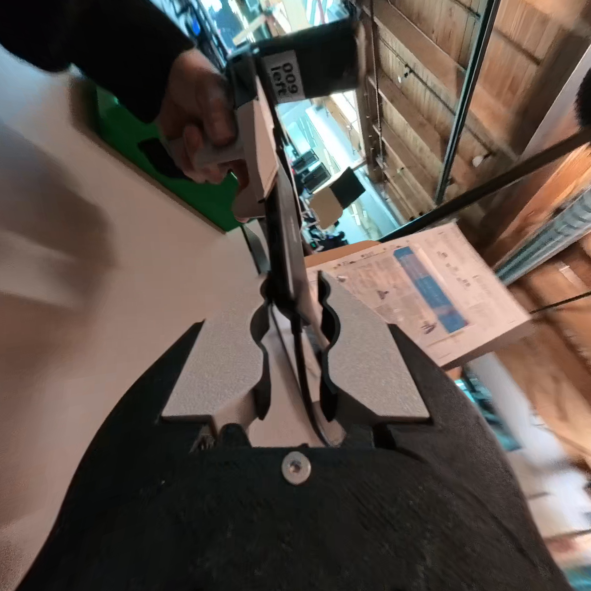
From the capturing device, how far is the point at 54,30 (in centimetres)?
17.0

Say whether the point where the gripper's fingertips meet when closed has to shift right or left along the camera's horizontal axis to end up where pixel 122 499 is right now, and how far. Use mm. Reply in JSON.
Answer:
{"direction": "left", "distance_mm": 33}

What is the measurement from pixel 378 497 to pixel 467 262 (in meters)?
0.682

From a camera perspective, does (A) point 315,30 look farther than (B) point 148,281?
No

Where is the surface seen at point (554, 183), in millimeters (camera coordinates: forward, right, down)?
(2269, 2371, -1024)

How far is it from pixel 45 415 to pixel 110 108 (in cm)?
33.1

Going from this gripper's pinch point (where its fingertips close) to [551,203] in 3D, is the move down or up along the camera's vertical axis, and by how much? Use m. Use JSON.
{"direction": "up", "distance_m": 0.883}

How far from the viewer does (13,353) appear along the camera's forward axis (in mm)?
149

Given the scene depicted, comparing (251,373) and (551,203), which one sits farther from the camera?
(551,203)

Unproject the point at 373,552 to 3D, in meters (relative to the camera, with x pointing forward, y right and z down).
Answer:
(0.040, 0.013, 0.041)

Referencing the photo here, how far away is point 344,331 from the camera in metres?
0.090

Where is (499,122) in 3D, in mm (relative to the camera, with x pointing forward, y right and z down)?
(3001, 2468, -2092)

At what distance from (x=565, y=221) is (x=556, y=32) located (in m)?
1.709

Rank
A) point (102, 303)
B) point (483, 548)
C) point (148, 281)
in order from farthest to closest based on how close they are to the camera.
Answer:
point (148, 281)
point (102, 303)
point (483, 548)

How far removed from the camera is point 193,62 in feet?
0.616

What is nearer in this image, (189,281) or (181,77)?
(181,77)

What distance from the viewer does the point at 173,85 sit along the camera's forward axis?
193 mm

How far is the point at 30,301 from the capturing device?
170 millimetres

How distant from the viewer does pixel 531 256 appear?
8.947 feet

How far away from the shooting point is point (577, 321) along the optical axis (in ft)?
10.736

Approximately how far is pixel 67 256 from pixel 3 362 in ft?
0.323

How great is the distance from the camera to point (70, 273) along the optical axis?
0.203 metres

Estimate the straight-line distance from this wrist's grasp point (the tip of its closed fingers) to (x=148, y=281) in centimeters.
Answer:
20.3

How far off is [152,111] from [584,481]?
822.1 centimetres

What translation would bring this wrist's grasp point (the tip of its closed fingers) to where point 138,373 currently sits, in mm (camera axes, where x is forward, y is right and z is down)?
(60, -135, 81)

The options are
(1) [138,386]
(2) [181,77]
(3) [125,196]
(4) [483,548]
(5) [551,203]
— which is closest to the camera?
(4) [483,548]

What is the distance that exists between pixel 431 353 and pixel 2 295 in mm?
552
